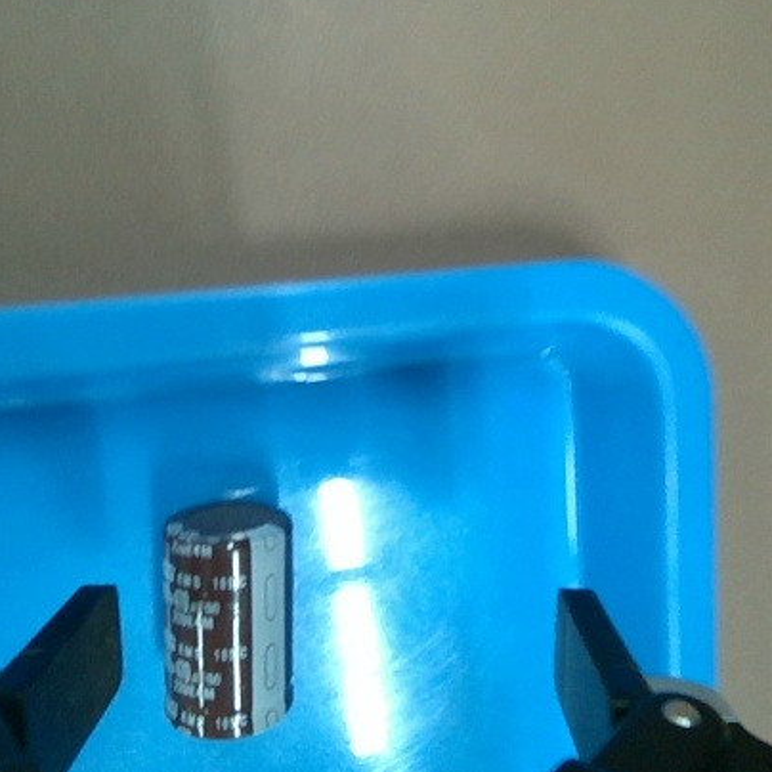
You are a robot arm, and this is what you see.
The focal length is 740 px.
Compute the lateral displacement of the small brown cylindrical electrolytic capacitor from the center of the fingertips. In centimetres, please.

2.3 centimetres to the left

What horizontal-and-vertical displacement aligns the gripper with the shallow bright-blue plastic tray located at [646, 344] (centimetres)?

7.2 centimetres to the right, 6.2 centimetres up

The small brown cylindrical electrolytic capacitor: how far above or below the gripper axis, as the wrist camera sees it (centimetres)?

0.5 centimetres up

Depth reading at the shallow bright-blue plastic tray (centimetres)?

17.4 centimetres

In this picture, how far from the camera is the small brown cylindrical electrolytic capacitor (centimetres)?

15.9 centimetres

